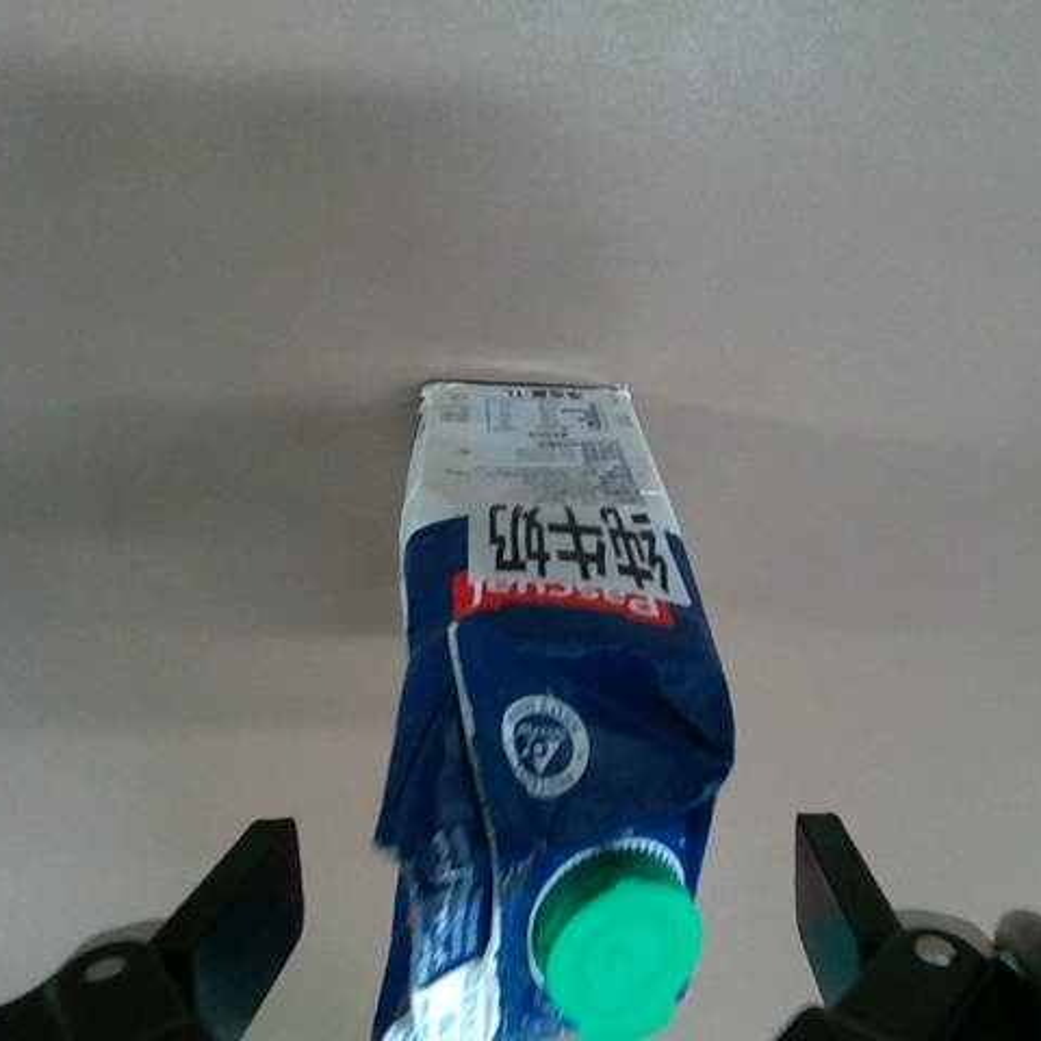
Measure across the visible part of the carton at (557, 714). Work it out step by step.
True span ≈ 6.3 cm
Edges: (399, 710), (733, 720)
Apparent span = √((733 − 399)² + (720 − 710)²) = 334 px
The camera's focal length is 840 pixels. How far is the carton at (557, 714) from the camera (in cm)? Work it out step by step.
Depth = focal length × true span / apparent span = 840 × 6.3 / 334 = 15.8 cm
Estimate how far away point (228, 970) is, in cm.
12.0
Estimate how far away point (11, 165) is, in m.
0.254
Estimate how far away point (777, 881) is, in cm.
45.6
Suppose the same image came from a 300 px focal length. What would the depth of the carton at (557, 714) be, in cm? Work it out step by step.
Depth = focal length × true span / apparent span = 300 × 6.3 / 334 = 5.7 cm
